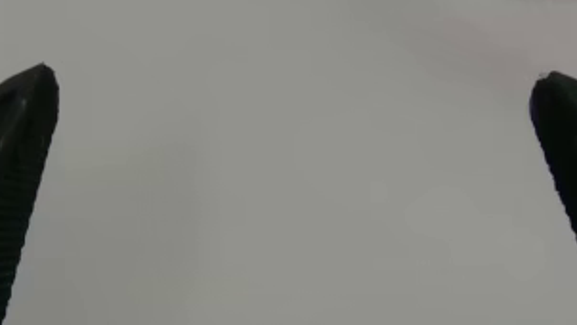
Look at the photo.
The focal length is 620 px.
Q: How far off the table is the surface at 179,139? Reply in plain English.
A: It's 0.0 cm up.
